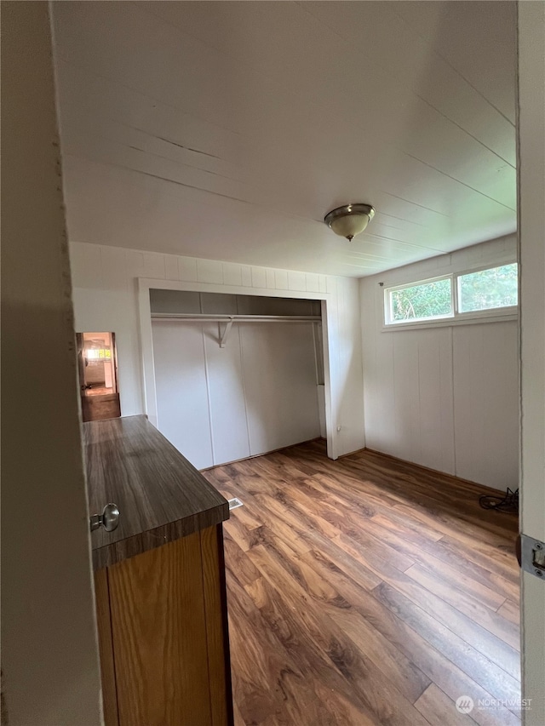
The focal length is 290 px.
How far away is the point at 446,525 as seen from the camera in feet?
7.60

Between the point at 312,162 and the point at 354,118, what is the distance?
0.27 metres

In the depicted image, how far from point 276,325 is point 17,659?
12.8 feet

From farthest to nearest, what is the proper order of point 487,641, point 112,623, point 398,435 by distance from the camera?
1. point 398,435
2. point 487,641
3. point 112,623

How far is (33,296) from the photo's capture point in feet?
0.88

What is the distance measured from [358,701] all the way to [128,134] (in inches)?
95.2

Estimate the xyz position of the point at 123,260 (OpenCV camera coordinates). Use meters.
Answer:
(-1.19, -0.81, 2.31)

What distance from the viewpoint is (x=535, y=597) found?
1.85 feet

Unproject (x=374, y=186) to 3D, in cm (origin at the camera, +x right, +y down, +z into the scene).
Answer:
(54, -93, 154)

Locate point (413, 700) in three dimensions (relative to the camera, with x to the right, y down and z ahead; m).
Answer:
(0.57, 1.37, 1.18)

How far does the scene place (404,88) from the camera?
0.95m

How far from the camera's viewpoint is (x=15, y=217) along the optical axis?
0.84ft

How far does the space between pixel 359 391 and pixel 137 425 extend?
9.83 ft

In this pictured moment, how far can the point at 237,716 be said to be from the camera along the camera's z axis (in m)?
1.16

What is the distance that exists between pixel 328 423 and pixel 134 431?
2.62 metres

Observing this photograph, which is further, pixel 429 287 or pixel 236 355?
pixel 236 355

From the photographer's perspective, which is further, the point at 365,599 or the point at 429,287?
the point at 429,287

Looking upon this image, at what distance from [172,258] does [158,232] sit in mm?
508

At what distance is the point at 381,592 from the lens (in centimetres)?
170

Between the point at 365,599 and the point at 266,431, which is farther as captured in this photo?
the point at 266,431

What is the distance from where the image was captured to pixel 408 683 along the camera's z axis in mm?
1241

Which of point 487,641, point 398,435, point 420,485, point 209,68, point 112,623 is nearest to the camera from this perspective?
point 112,623

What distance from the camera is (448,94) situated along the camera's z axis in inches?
38.5
